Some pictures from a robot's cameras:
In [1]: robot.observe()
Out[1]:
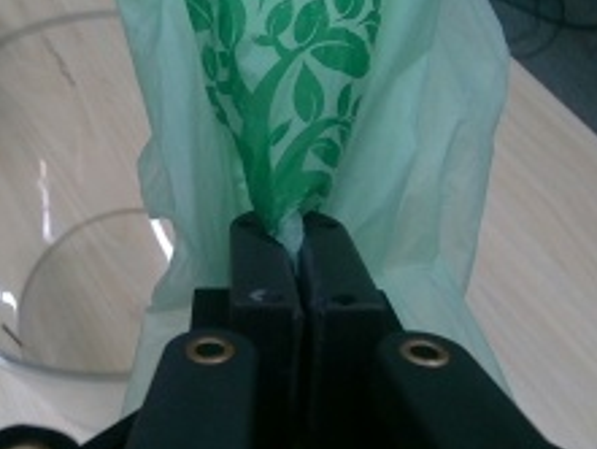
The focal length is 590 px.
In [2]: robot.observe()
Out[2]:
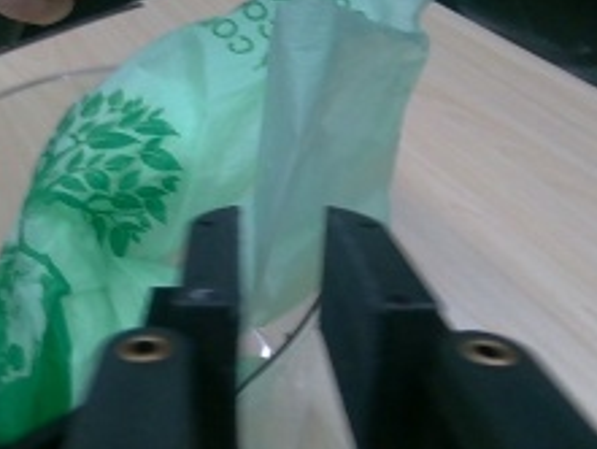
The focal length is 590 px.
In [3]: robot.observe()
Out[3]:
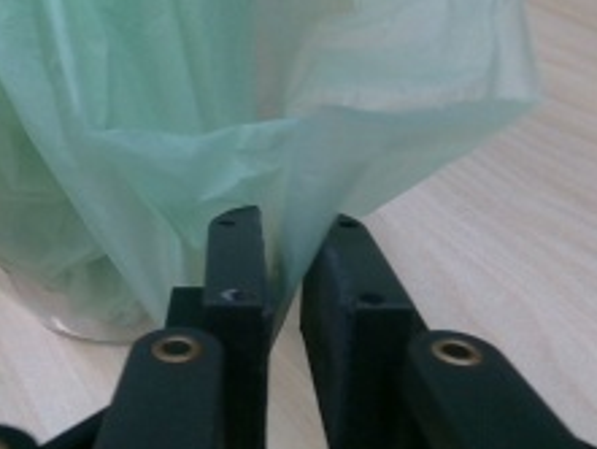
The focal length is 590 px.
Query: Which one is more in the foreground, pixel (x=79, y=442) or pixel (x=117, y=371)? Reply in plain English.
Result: Of pixel (x=79, y=442) and pixel (x=117, y=371), nearest the camera position is pixel (x=79, y=442).
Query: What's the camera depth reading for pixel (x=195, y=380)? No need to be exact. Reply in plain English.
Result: The camera sees pixel (x=195, y=380) at a depth of 6 centimeters.
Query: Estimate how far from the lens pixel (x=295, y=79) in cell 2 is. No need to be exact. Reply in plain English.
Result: Pixel (x=295, y=79) in cell 2 appears at a camera distance of 12 centimeters.
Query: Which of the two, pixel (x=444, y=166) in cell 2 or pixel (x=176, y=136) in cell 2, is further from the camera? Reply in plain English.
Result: Out of pixel (x=444, y=166) in cell 2 and pixel (x=176, y=136) in cell 2, the one further from the camera is pixel (x=444, y=166) in cell 2.
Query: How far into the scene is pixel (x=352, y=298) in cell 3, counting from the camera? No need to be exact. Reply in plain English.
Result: By my estimate, pixel (x=352, y=298) in cell 3 is 8 centimeters from the camera.
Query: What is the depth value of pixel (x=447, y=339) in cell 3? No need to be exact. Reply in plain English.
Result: Measured from the camera, pixel (x=447, y=339) in cell 3 is 7 centimeters away.
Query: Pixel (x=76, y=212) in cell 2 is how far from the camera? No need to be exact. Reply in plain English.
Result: From where the picture was taken, pixel (x=76, y=212) in cell 2 is about 16 centimeters away.
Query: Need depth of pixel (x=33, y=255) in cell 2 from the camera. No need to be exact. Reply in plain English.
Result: From the lens, pixel (x=33, y=255) in cell 2 is about 16 centimeters away.
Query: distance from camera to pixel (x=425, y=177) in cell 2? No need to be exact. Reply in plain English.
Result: The camera sees pixel (x=425, y=177) in cell 2 at a depth of 42 centimeters.
